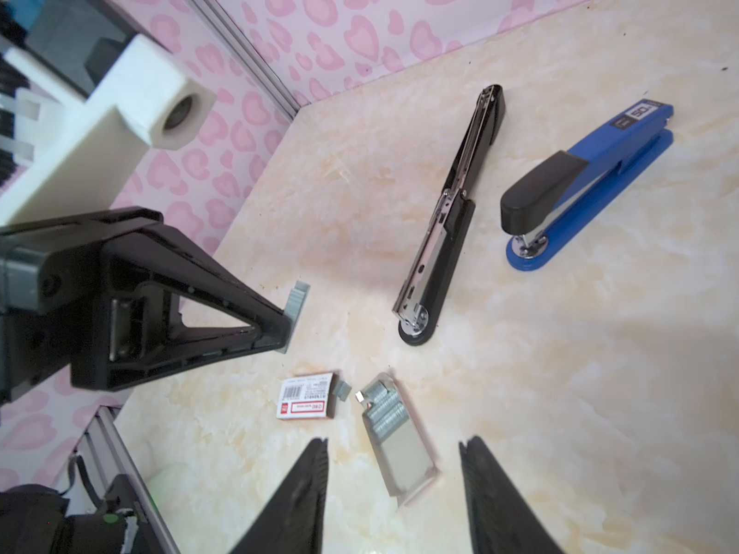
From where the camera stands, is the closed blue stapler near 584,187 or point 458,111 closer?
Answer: closed blue stapler near 584,187
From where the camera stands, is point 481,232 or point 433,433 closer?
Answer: point 433,433
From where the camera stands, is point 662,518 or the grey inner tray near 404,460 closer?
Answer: point 662,518
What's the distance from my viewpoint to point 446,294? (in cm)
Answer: 29.1
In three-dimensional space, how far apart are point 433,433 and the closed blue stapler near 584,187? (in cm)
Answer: 21.1
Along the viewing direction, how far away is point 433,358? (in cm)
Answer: 27.1
